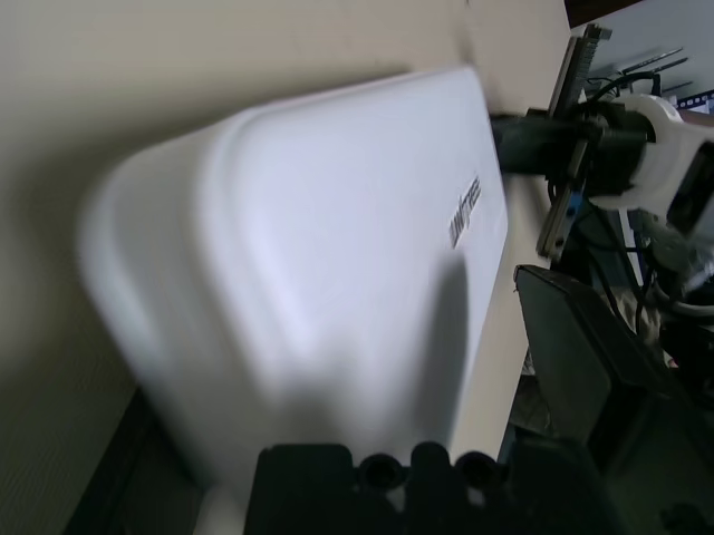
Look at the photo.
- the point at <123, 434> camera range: 7.1 centimeters
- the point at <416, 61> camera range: 20.8 centimeters
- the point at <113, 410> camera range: 9.2 centimeters
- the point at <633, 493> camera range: 7.4 centimeters
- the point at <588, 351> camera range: 8.4 centimeters
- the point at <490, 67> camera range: 30.0 centimeters
